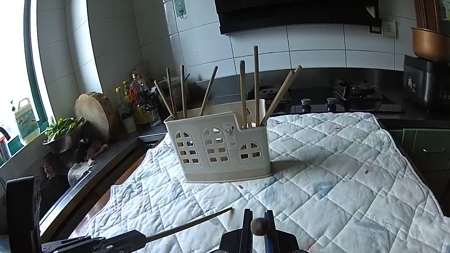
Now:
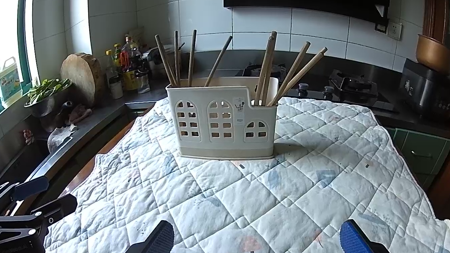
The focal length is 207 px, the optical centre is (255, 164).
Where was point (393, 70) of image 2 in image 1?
[395, 70]
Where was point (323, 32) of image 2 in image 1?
[320, 44]
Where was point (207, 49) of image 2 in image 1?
hidden
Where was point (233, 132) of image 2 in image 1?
[228, 155]
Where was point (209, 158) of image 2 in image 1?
[211, 182]
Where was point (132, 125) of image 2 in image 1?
[144, 157]
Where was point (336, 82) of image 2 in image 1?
[339, 92]
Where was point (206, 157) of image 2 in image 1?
[209, 181]
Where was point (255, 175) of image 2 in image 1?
[252, 194]
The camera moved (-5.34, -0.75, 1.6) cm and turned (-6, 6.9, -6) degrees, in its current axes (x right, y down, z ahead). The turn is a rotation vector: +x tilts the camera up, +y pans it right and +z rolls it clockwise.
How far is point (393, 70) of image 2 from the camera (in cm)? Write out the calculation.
In image 1: (395, 70)
Lens distortion: too large to triangulate
Depth ≈ 96.7 cm
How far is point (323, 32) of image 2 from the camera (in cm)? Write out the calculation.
In image 1: (320, 44)
Lens distortion: too large to triangulate
Depth ≈ 94.3 cm
